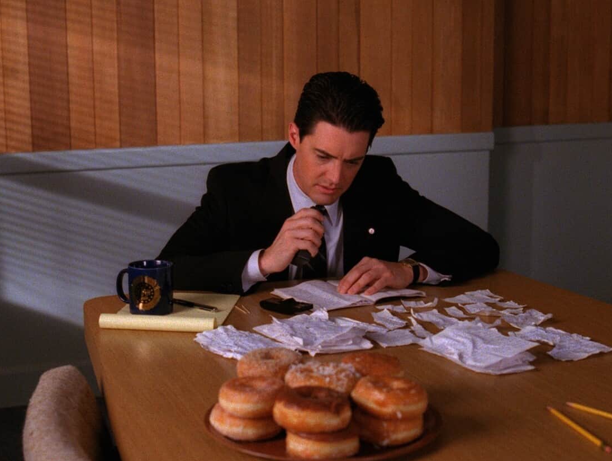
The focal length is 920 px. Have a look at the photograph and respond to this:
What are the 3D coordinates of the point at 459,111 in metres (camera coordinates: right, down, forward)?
(0.72, -0.56, 4.33)

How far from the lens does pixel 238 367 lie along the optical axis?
1.41 m

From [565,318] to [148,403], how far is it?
0.98 m

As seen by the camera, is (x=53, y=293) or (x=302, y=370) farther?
(x=53, y=293)

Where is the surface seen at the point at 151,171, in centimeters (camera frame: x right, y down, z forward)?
(-64, -24, 380)

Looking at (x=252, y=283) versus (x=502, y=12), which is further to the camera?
(x=502, y=12)

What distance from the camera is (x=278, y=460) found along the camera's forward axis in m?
1.25

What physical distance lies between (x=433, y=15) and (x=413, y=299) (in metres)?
2.36

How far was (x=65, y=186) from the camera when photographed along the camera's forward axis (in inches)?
145

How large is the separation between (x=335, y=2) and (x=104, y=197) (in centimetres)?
132

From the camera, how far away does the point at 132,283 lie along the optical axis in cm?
198

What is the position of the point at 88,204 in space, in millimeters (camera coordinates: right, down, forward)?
(-884, -105, 3722)

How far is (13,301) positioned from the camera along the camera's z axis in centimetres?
368

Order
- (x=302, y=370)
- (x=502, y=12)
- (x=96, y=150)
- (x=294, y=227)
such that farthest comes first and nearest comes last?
1. (x=502, y=12)
2. (x=96, y=150)
3. (x=294, y=227)
4. (x=302, y=370)

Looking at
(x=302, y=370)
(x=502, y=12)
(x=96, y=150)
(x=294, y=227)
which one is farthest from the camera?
(x=502, y=12)

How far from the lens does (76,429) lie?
1.32 meters

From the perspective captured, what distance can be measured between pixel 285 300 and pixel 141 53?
1.93 m

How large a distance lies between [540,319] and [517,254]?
287 cm

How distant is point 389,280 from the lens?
2.23 m

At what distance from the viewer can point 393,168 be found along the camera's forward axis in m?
2.81

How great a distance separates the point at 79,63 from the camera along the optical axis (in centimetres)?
367

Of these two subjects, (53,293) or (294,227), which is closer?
(294,227)

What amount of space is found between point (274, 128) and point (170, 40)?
58 cm
